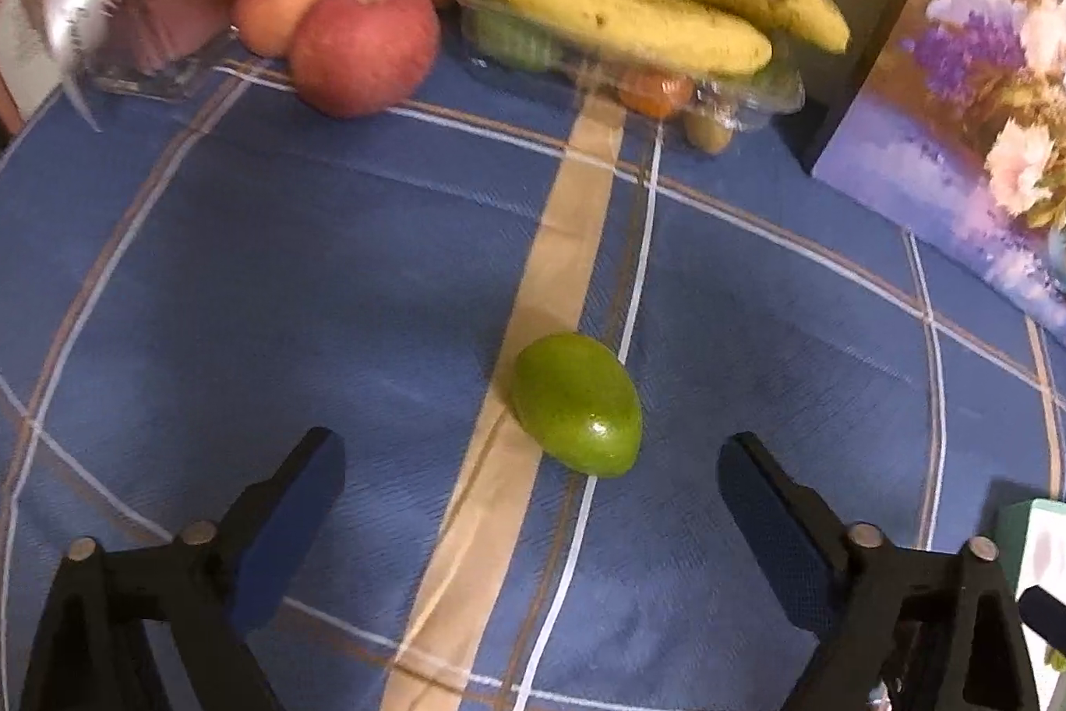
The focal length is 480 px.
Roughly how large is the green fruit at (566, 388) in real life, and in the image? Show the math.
True size ≈ 5.2 cm
Edge pixels: (527, 347), (634, 460)
Size in pixels = √((634 − 527)² + (460 − 347)²) = 156 px
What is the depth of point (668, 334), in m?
0.190
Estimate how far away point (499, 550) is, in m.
0.145
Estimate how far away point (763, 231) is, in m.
0.225
